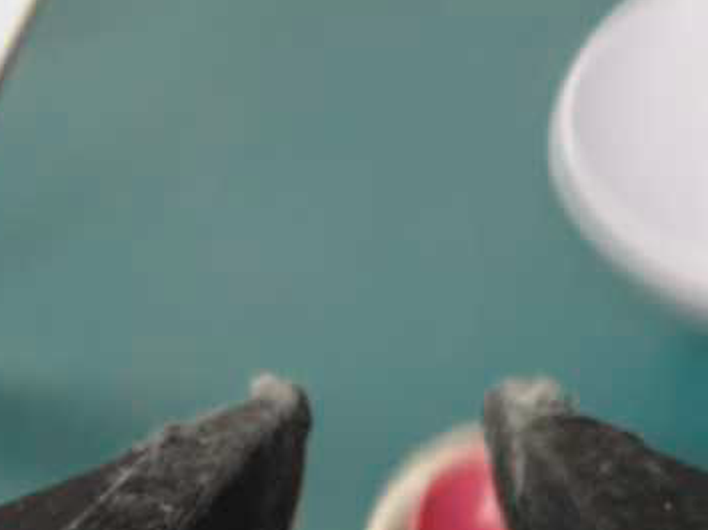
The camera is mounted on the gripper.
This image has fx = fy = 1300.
I want to know how far pixel <261, 67> is from the camera. (Unit: cm) Just the number.
Answer:
54.4
camera to pixel <235, 65> distance pls
(Unit: cm) Just the number.
Answer:
55.1
Give me the depth of pixel <125, 253>. (Unit: cm) Just the number.
Answer:
47.6
Range to pixel <221, 49>? (Unit: cm) Just the number.
Answer:
56.4
I want to know how far pixel <187, 27> is from the camera. (Unit: cm) Just the number.
Answer:
58.7
Depth estimate for pixel <449, 107>, please. (Unit: cm) Just the number.
Answer:
48.5
What's the straight distance from pixel <235, 65> over to pixel <125, 253>? (Unit: cm) Just the number.
Answer:
11.4
Looking at this photo, what's the depth of pixel <207, 133>? (Unit: cm) Just the number.
Answer:
51.9
